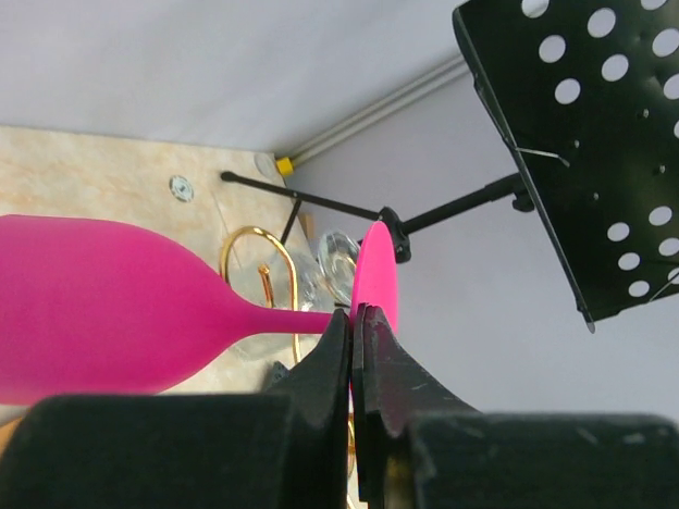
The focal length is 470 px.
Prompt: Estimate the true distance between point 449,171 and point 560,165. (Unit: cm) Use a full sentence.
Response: From point 449,171 to point 560,165 it is 38.4 centimeters.

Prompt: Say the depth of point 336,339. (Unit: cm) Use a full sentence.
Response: From where the picture was taken, point 336,339 is about 11.2 centimeters away.

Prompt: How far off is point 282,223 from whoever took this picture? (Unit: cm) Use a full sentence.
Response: Relative to the camera, point 282,223 sits at a depth of 88.0 centimeters.

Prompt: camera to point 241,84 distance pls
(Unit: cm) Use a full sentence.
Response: The estimated depth of point 241,84 from the camera is 63.2 centimeters.

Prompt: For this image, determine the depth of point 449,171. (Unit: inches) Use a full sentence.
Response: From the viewpoint of this photo, point 449,171 is 33.3 inches away.

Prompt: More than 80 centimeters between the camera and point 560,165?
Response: no

